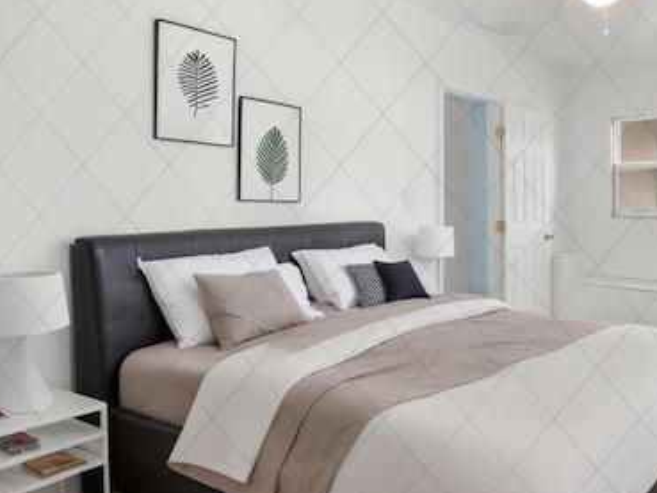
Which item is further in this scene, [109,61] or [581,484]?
[109,61]

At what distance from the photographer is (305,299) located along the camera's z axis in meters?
3.03

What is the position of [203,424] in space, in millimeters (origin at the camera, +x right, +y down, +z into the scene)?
(-398, 586, 2197)

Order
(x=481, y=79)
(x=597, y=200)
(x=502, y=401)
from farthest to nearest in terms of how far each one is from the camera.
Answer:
1. (x=597, y=200)
2. (x=481, y=79)
3. (x=502, y=401)

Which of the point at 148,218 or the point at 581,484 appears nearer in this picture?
the point at 581,484

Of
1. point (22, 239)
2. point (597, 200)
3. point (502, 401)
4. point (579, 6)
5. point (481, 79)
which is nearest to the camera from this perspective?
point (502, 401)

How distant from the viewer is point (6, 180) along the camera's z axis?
97.4 inches

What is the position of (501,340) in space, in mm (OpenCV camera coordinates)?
(718, 392, 2543)

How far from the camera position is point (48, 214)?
2582 millimetres

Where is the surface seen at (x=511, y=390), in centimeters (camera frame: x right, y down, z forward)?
(58, 45, 193)

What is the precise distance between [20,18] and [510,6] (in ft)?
9.01

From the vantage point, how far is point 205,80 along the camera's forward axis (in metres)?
3.01

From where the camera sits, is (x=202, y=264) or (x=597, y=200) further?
(x=597, y=200)

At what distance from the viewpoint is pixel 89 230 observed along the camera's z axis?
106 inches

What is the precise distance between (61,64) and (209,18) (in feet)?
2.41

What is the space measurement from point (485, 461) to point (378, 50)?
286 cm

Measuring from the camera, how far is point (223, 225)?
317 centimetres

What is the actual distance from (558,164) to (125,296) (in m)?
4.23

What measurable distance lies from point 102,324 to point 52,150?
69 cm

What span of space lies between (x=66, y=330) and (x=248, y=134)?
121cm

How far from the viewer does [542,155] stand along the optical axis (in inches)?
204

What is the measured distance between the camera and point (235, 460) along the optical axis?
2.05m

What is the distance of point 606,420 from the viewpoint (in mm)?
1795
